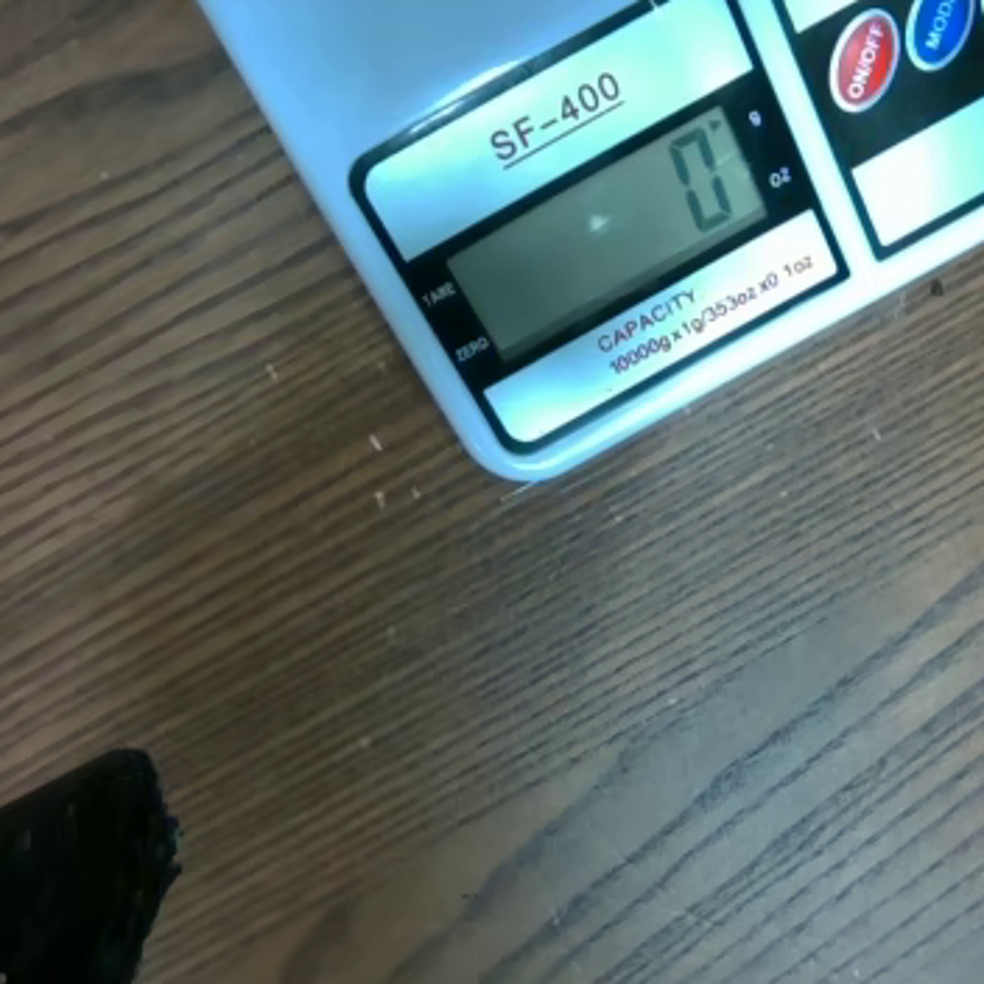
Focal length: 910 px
The in-plane displacement between the gripper axis and the display amounts to 3 millimetres left and 41 millimetres up.
Centering the claw on the scale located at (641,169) means moving it 5 millimetres right and 53 millimetres up.
The distance between the lens and the scale is 148 millimetres.
The fingertips would come level with the display after a forward move of 82 millimetres.
